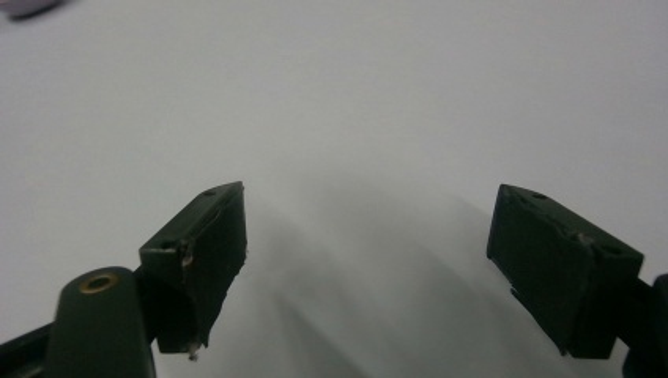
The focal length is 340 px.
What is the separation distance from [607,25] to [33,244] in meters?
0.355

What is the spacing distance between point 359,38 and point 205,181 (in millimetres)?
139

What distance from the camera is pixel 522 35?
0.221 metres

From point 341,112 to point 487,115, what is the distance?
0.081m

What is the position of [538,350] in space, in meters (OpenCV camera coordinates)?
(0.078, 0.062, 0.129)

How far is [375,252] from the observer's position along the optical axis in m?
0.153

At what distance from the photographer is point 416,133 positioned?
0.606 ft

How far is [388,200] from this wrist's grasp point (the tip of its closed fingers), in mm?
56

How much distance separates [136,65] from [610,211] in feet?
0.925

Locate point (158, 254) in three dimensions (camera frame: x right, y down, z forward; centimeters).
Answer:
(-3.4, 1.3, 6.6)

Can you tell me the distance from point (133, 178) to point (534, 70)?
0.237 meters

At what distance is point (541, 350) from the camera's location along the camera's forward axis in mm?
129

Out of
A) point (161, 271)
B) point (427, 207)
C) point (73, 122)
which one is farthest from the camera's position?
point (73, 122)

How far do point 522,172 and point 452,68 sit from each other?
0.080m

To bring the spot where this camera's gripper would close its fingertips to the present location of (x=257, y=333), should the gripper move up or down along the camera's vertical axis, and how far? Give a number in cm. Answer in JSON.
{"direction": "down", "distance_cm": 5.3}

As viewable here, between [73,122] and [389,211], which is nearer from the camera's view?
[389,211]

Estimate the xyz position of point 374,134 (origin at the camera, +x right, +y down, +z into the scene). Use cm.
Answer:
(2.2, -2.9, 18.6)

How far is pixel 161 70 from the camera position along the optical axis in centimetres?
22.2

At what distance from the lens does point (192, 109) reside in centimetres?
20.3

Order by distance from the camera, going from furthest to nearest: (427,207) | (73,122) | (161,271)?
(73,122), (427,207), (161,271)

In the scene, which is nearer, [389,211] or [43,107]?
[389,211]

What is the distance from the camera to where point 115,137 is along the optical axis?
194 millimetres

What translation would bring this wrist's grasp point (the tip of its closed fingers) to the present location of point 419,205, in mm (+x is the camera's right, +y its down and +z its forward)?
(32, 1, 51)

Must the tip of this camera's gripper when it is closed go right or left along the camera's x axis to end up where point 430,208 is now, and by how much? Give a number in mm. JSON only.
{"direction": "right", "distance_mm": 37}

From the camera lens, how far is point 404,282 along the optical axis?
0.480ft

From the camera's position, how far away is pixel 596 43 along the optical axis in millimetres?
213

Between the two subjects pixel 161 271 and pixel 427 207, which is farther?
pixel 427 207
